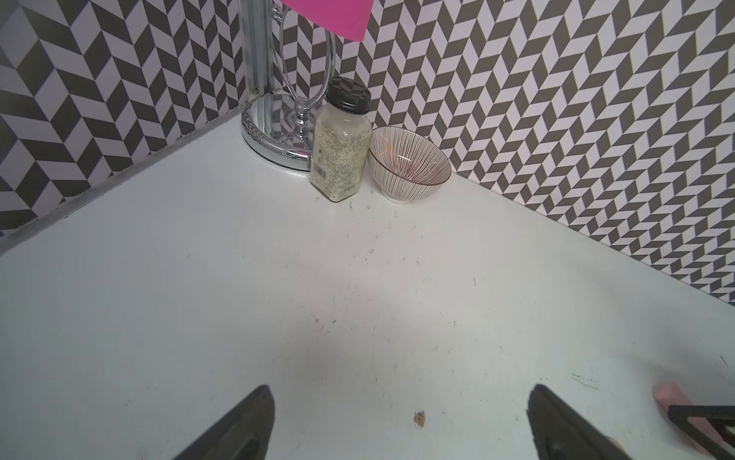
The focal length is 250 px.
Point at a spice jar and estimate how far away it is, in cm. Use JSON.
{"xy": [343, 130], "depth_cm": 25.8}
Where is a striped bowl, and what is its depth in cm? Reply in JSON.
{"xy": [409, 165], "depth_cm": 37.8}
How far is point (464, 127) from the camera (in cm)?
43.8
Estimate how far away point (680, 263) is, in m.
0.53
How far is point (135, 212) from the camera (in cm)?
23.1
